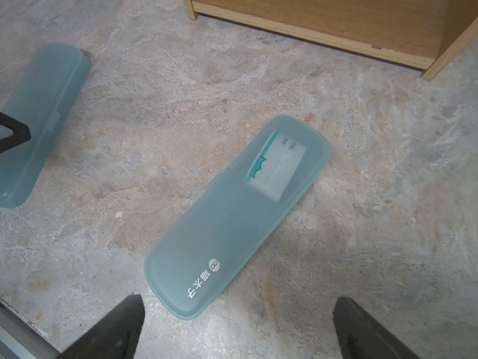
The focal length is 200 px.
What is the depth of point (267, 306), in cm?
19.1
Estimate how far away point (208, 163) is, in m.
0.237
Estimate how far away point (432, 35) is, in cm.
22.2
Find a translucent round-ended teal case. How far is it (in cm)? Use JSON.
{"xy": [217, 234], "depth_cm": 19.2}
